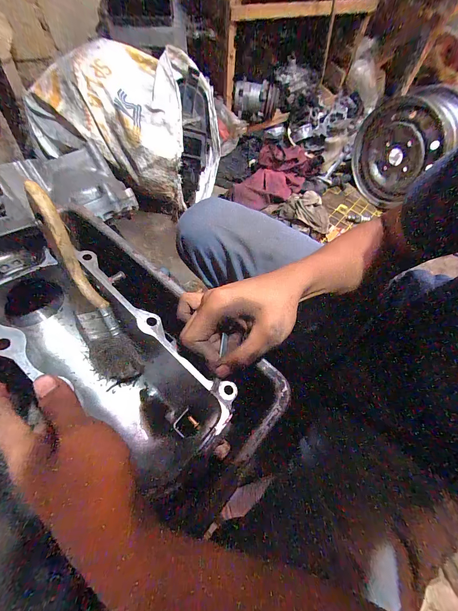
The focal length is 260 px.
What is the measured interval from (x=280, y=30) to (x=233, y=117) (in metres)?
0.31

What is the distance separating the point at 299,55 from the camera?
1135mm

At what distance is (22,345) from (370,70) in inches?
65.37

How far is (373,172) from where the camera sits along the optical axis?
1083 millimetres

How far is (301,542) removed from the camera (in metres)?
0.24

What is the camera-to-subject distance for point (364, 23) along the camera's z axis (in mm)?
1034

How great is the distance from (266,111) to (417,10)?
0.69 metres

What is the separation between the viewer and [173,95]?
2.686ft

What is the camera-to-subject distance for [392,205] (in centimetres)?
106.4

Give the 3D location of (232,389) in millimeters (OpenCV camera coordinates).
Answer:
(4, 80, 245)

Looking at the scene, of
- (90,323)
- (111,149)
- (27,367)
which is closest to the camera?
(27,367)

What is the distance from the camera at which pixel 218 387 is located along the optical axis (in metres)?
0.24

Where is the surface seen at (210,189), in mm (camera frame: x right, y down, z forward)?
(-75, -469, 1040)

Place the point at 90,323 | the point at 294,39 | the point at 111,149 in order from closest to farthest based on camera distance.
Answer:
the point at 90,323
the point at 111,149
the point at 294,39

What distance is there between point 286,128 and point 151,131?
0.72 m

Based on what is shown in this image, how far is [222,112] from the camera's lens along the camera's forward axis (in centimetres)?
108.7

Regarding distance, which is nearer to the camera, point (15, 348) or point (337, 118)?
point (15, 348)

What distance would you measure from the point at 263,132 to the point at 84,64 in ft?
2.44

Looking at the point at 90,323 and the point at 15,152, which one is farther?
the point at 15,152

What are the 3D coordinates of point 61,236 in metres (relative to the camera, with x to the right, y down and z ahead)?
(-0.156, -0.064, 0.241)

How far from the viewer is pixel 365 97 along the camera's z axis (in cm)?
122.8

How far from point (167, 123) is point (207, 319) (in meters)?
0.87

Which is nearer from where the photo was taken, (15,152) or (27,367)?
(27,367)
